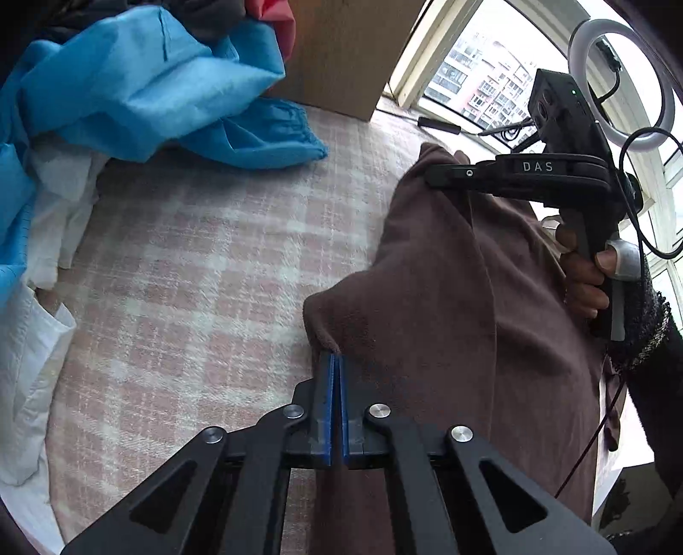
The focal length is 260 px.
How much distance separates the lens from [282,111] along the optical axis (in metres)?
0.192

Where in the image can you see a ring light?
[619,77]

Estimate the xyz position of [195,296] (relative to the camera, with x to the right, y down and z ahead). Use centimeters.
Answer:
(-7.9, 0.3, 13.1)

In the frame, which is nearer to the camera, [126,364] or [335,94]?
[126,364]

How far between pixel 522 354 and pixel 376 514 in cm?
16.0

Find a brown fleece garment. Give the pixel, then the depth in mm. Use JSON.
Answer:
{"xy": [461, 308], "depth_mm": 151}

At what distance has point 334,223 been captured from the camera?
0.605 ft

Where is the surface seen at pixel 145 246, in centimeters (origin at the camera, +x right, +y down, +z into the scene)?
(-12.0, -2.7, 13.1)

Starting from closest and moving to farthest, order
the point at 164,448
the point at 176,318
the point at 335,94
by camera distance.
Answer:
1. the point at 164,448
2. the point at 176,318
3. the point at 335,94

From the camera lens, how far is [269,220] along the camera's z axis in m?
0.168

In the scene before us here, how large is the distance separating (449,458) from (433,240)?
140 mm

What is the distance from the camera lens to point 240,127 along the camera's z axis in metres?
0.161

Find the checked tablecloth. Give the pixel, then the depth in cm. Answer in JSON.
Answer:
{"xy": [205, 273], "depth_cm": 13.9}

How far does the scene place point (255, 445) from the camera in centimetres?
6.0

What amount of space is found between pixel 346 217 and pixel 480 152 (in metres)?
0.360

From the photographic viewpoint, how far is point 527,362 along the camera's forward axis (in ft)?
0.557

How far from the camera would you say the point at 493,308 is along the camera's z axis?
157 mm

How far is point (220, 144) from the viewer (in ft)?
0.490

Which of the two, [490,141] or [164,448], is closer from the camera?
[164,448]

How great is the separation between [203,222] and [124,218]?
6.3cm
